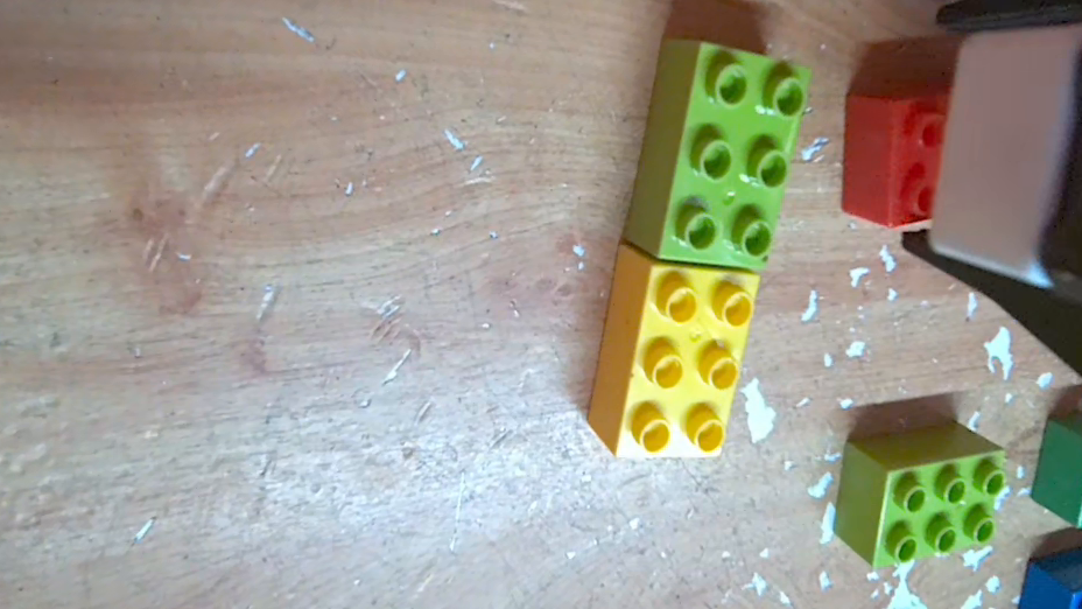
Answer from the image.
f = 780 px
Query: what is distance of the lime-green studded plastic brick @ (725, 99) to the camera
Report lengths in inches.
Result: ~7.2 in.
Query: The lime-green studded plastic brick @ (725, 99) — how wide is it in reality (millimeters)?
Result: ~36 mm.
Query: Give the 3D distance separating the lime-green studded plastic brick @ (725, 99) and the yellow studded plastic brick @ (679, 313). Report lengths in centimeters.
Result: ~4.9 cm.
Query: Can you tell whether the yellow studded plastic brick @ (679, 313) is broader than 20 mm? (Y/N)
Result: Y.
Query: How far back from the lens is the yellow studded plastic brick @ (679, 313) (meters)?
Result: ~0.194 m.
